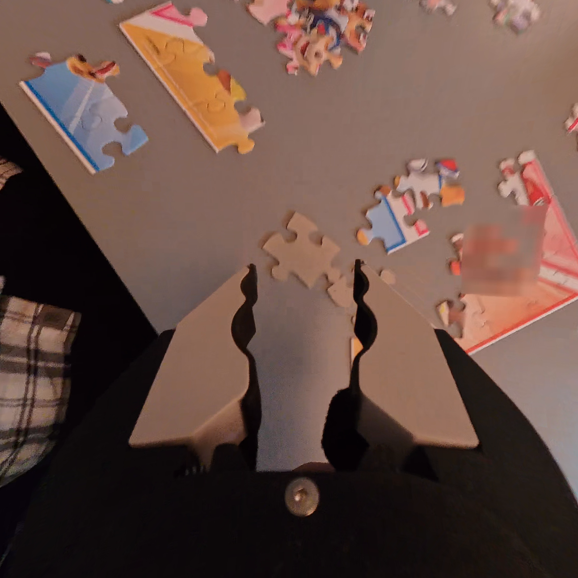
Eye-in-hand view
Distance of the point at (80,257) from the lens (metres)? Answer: 0.280
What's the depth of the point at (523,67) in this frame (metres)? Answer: 0.231
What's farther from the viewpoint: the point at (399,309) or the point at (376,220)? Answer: point at (376,220)
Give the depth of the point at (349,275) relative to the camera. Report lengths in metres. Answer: 0.187
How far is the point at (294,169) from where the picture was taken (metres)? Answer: 0.193
